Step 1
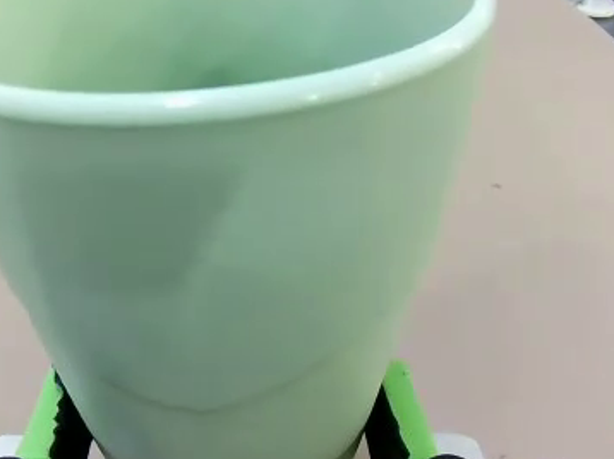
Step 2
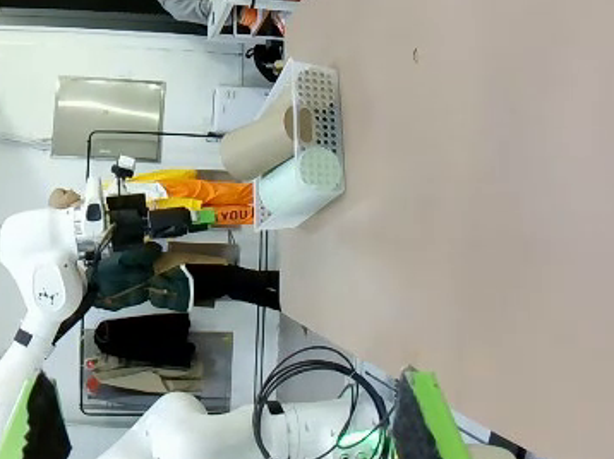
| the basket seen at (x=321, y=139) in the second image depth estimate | 0.874 m |
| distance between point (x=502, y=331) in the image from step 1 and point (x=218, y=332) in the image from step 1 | 0.189 m |
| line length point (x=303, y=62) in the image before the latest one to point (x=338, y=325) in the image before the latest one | 0.057 m |
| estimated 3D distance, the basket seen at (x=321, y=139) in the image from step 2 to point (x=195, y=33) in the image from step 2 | 3.835 m |
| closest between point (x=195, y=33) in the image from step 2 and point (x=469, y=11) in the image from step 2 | point (x=469, y=11) in the image from step 2 |
